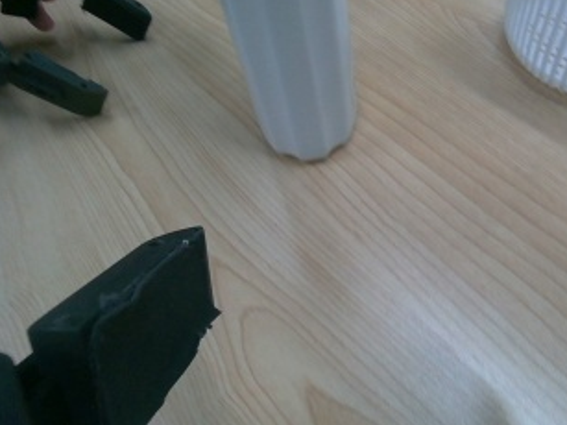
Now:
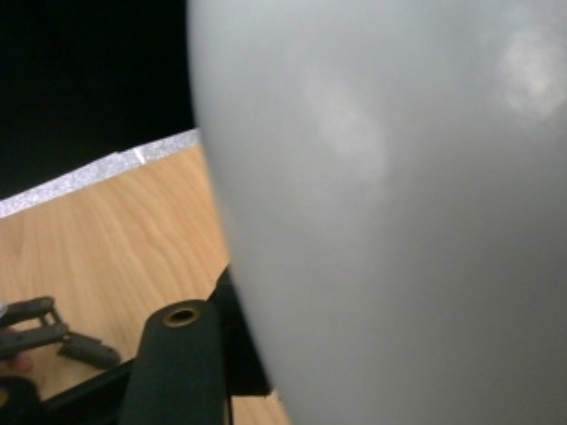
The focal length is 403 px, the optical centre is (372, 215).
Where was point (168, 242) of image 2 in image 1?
out of view
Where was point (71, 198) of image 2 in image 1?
out of view
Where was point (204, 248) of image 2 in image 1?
out of view
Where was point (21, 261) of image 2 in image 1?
out of view
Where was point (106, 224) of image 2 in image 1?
out of view
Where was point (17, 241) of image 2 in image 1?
out of view
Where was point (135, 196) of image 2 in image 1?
out of view
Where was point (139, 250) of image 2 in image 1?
out of view
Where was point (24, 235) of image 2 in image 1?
out of view
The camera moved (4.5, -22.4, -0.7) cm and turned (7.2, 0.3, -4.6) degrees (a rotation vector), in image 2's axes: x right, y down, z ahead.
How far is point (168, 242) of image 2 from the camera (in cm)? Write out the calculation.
In image 1: out of view, so can't triangulate
Depth ~ 39.9 cm
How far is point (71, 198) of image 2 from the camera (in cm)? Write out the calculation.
In image 1: out of view, so can't triangulate
Depth ~ 44.1 cm
